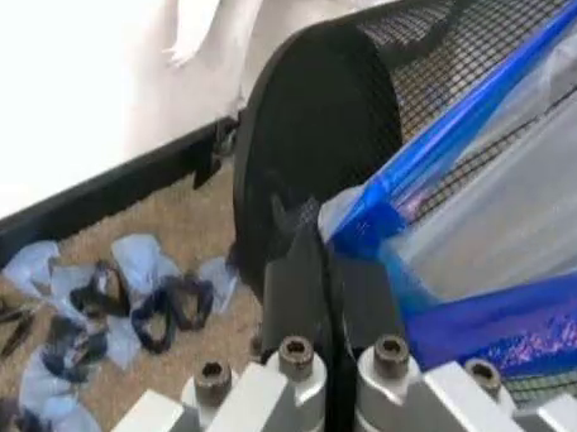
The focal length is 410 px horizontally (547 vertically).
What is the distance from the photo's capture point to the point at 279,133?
286mm

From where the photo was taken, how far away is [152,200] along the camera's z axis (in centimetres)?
48.5

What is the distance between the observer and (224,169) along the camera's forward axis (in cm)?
53.5

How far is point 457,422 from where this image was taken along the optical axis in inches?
2.63

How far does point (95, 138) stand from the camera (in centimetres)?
39.4

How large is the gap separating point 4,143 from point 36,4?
0.098m

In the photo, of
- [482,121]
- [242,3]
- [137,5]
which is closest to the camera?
[482,121]

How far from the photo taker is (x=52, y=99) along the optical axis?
0.340 meters

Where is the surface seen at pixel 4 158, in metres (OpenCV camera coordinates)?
(-0.238, -0.036, 0.342)

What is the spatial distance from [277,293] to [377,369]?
1.22 inches

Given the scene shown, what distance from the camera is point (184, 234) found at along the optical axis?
48.3 cm

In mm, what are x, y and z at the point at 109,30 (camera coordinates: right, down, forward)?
(-146, -113, 339)

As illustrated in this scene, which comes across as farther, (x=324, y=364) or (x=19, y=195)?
(x=19, y=195)

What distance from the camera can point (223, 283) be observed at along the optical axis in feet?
1.537

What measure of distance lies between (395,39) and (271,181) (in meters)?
0.106

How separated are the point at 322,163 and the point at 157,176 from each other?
243mm

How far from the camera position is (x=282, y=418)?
76 millimetres

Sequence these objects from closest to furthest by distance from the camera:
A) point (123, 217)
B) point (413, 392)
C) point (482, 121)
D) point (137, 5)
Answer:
point (413, 392)
point (482, 121)
point (137, 5)
point (123, 217)

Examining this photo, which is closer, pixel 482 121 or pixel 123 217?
pixel 482 121

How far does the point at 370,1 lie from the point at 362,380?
1.257 feet

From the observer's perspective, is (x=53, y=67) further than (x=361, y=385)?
Yes

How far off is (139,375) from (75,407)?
6.0 centimetres

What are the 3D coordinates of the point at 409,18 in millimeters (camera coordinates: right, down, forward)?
(76, -93, 266)
